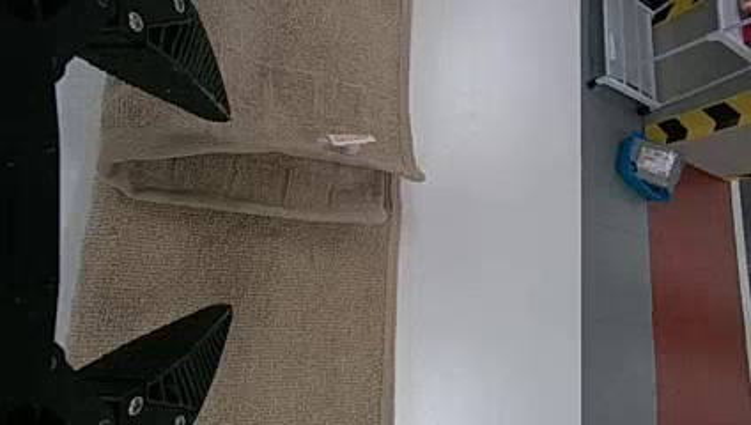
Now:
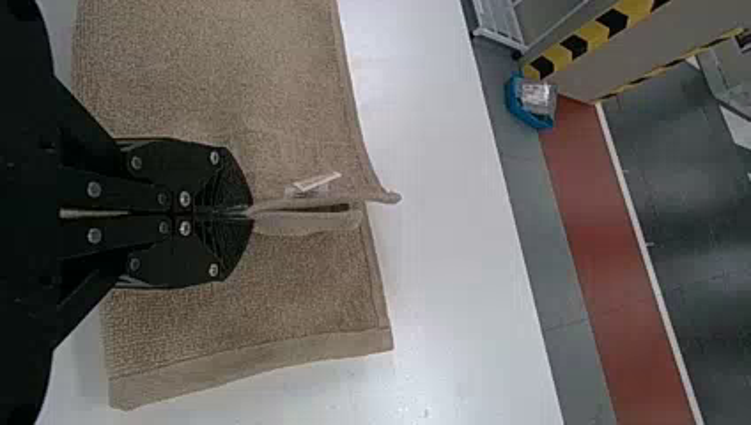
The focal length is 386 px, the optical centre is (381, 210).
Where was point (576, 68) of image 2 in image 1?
[716, 140]
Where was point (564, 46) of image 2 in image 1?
[707, 114]
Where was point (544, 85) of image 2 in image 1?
[669, 154]
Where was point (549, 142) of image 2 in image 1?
[660, 217]
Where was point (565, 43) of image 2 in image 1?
[711, 110]
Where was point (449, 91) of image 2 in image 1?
[534, 261]
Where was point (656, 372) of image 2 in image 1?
out of view
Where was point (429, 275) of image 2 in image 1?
out of view
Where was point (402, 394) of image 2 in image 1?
out of view
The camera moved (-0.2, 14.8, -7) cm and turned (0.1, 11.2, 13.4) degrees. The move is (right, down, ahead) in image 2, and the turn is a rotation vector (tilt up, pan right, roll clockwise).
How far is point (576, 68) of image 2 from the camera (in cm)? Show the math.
In image 1: (716, 140)
Lens distortion: small
With the camera's turn undone = (716, 140) rotated by (-0.1, -11.2, -13.4) degrees = (581, 91)
Parallax in y = 91 - 68 = 23 px
Pixels from centre = 91 - 210 = -119 px
Depth = (focal length * move down - pixels from centre * move ahead) / parallax = (386 * 14.8 - (-119) * (-7)) / 23 = (5712.8 - 833) / 23 = 4879.8 / 23 = 212.2 cm
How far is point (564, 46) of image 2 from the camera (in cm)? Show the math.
In image 1: (707, 114)
Lens distortion: small
With the camera's turn undone = (707, 114) rotated by (-0.1, -11.2, -13.4) degrees = (570, 70)
Parallax in y = 70 - 46 = 24 px
Pixels from centre = 70 - 210 = -140 px
Depth = (focal length * move down - pixels from centre * move ahead) / parallax = (386 * 14.8 - (-140) * (-7)) / 24 = (5712.8 - 980) / 24 = 4732.8 / 24 = 197.2 cm
